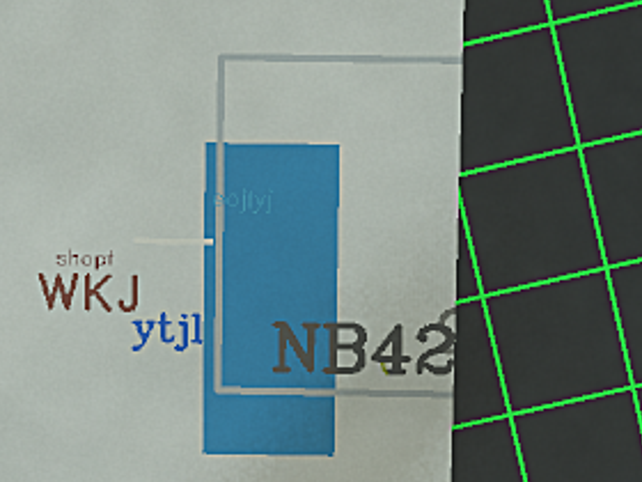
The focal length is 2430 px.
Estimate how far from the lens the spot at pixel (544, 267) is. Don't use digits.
Fifty centimetres

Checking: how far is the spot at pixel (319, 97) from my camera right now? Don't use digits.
Forty-nine centimetres

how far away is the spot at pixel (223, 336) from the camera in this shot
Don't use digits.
Fifty centimetres

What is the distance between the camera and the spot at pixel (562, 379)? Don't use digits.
Fifty-one centimetres

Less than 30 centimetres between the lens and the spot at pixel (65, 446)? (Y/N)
N

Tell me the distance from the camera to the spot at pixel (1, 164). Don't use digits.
Fifty centimetres

